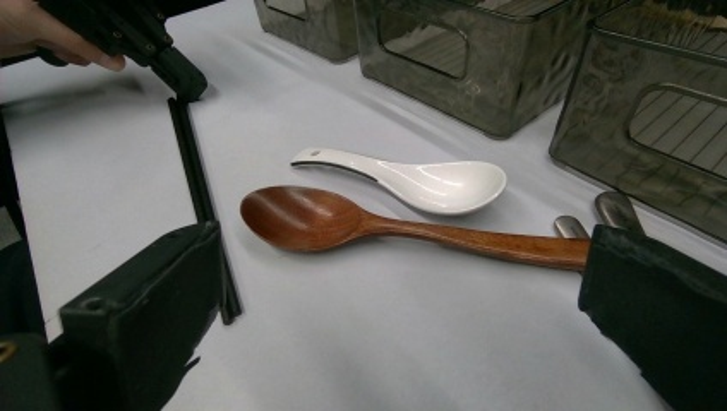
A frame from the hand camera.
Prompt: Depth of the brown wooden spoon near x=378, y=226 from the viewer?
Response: 0.19 meters

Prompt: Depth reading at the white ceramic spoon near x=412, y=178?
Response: 0.21 meters

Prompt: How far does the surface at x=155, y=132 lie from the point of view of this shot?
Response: 0.30 meters

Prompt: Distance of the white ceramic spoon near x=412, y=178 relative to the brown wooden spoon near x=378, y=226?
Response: 0.04 meters

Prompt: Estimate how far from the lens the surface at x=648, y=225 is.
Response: 0.18 meters

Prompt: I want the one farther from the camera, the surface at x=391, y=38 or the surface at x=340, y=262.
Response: the surface at x=391, y=38

